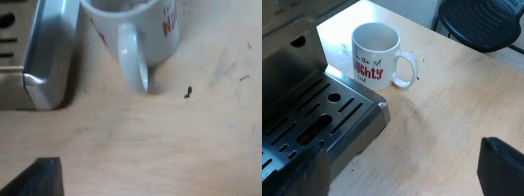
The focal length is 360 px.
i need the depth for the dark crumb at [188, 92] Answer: 35.5cm
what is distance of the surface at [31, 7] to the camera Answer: 36.2cm
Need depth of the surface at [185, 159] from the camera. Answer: 32.8cm
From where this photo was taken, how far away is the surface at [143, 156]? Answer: 33.7cm
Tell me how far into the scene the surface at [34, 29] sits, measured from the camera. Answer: 35.1cm
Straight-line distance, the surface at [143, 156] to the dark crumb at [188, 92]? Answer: 7.8cm
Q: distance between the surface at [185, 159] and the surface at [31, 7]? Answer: 20.7cm
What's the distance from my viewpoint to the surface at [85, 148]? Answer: 35.2cm
